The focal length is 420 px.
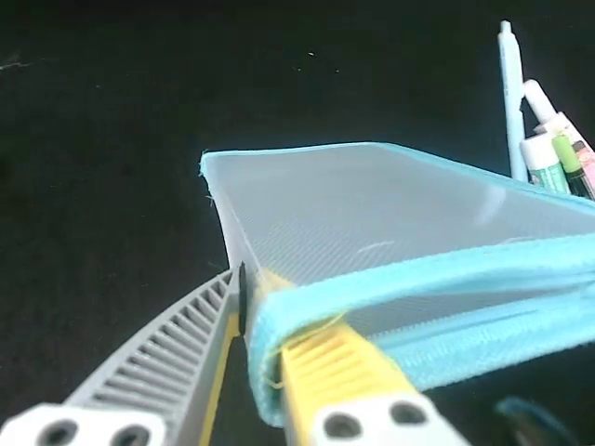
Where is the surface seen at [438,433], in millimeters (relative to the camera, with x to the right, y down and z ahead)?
(25, 36, 70)

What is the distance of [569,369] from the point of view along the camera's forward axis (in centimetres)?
29.8

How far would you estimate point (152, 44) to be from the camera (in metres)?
0.324

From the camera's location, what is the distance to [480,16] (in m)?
0.339

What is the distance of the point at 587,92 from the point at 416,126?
0.141m

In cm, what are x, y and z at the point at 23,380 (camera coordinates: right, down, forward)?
(-17.6, 11.0, 28.4)

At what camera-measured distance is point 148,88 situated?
12.53 inches

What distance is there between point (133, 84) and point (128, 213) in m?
0.099

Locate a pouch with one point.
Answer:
[372, 215]

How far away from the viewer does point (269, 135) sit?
316mm

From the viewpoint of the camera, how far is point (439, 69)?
330 mm

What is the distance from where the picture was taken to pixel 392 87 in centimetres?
32.7

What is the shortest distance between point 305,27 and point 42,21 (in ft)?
0.662

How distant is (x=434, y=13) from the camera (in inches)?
13.28

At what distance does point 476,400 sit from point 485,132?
19.3cm
